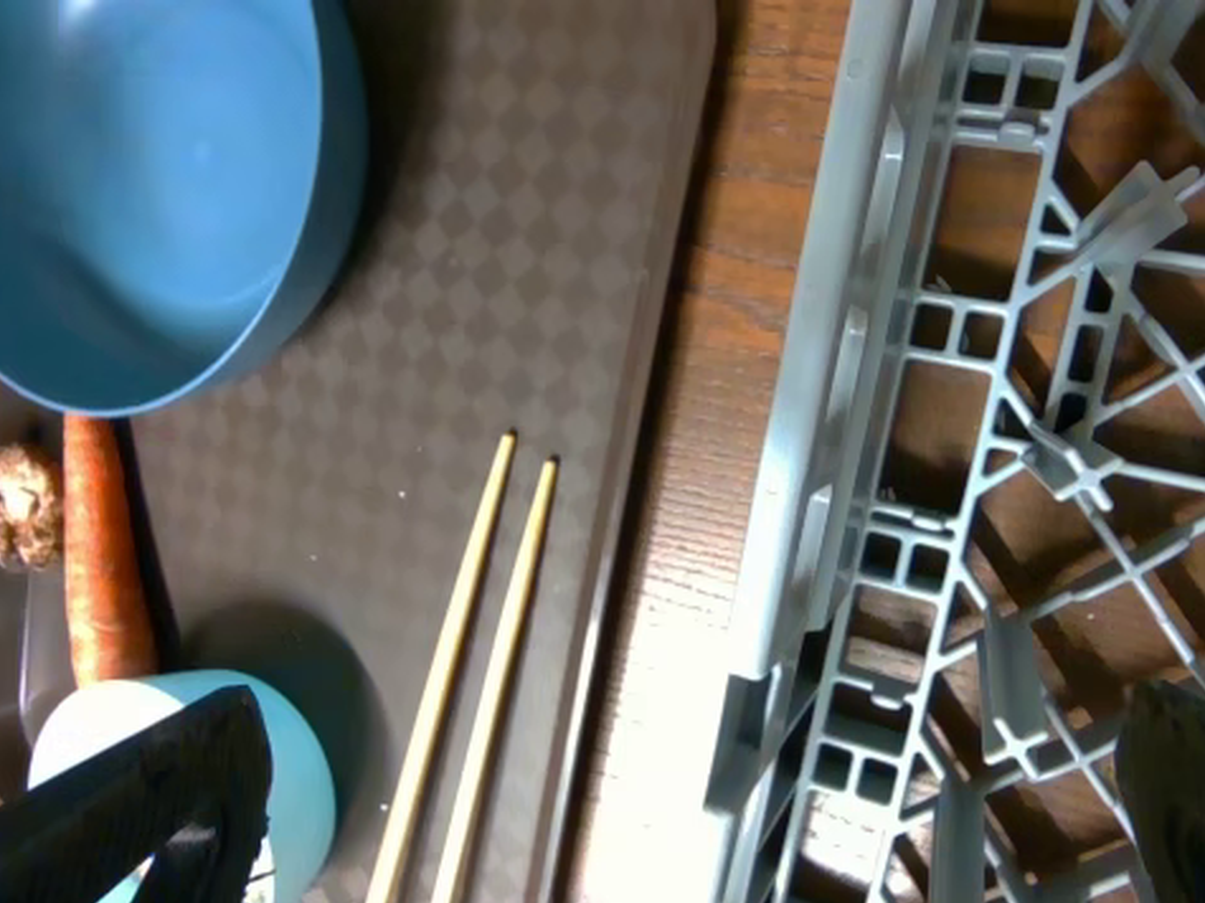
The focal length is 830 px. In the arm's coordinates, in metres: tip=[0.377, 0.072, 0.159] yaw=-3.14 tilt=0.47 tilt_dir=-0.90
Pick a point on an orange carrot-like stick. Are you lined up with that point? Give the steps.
Orange carrot-like stick: pixel (107, 612)
Going straight down, the gripper lands at: (843, 563)
Error right in the image ≈ -0.305 m
Error up in the image ≈ -0.049 m
Image right, in the arm's axes = (cos(yaw), sin(yaw)) = (cos(-3.14), sin(-3.14)) = (-1.000, -0.002)
Image up, in the arm's axes = (-sin(yaw), cos(yaw)) = (0.002, -1.000)
Move = error right · image right + error up · image up = -0.305 · (-1.000, -0.002) + (-0.049) · (0.002, -1.000) = (0.305, 0.050) m
New position = tip + move = (0.377, 0.072) + (0.305, 0.050) = (0.682, 0.122) m
Length of the move = √(0.305² + 0.050²) = 0.309 m
Lined up (within 0.02 m)? 0.309 ≥ 0.02, so no
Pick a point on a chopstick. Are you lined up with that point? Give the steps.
Chopstick: pixel (457, 845)
Going straight down, the gripper lands at: (843, 563)
Error right in the image ≈ -0.149 m
Error up in the image ≈ -0.128 m
Image right, in the arm's axes = (cos(yaw), sin(yaw)) = (cos(-3.14), sin(-3.14)) = (-1.000, -0.002)
Image up, in the arm's axes = (-sin(yaw), cos(yaw)) = (0.002, -1.000)
Move = error right · image right + error up · image up = -0.149 · (-1.000, -0.002) + (-0.128) · (0.002, -1.000) = (0.149, 0.128) m
New position = tip + move = (0.377, 0.072) + (0.149, 0.128) = (0.526, 0.200) m
Length of the move = √(0.149² + 0.128²) = 0.196 m
Lined up (within 0.02 m)? 0.196 ≥ 0.02, so no
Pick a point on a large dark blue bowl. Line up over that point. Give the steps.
Large dark blue bowl: pixel (130, 130)
Going straight down, the gripper lands at: (843, 563)
Error right in the image ≈ -0.293 m
Error up in the image ≈ 0.147 m
Image right, in the arm's axes = (cos(yaw), sin(yaw)) = (cos(-3.14), sin(-3.14)) = (-1.000, -0.002)
Image up, in the arm's axes = (-sin(yaw), cos(yaw)) = (0.002, -1.000)
Move = error right · image right + error up · image up = -0.293 · (-1.000, -0.002) + 0.147 · (0.002, -1.000) = (0.293, -0.146) m
New position = tip + move = (0.377, 0.072) + (0.293, -0.146) = (0.670, -0.074) m
Length of the move = √(0.293² + (-0.146)²) = 0.327 m
Lined up before moving (within 0.02 m)? 0.327 ≥ 0.02, so no
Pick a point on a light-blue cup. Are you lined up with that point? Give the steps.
Light-blue cup: pixel (112, 708)
Going straight down, the gripper lands at: (843, 563)
Error right in the image ≈ -0.253 m
Error up in the image ≈ -0.069 m
Image right, in the arm's axes = (cos(yaw), sin(yaw)) = (cos(-3.14), sin(-3.14)) = (-1.000, -0.002)
Image up, in the arm's axes = (-sin(yaw), cos(yaw)) = (0.002, -1.000)
Move = error right · image right + error up · image up = -0.253 · (-1.000, -0.002) + (-0.069) · (0.002, -1.000) = (0.253, 0.070) m
New position = tip + move = (0.377, 0.072) + (0.253, 0.070) = (0.630, 0.142) m
Length of the move = √(0.253² + 0.070²) = 0.263 m
Lined up (within 0.02 m)? 0.263 ≥ 0.02, so no
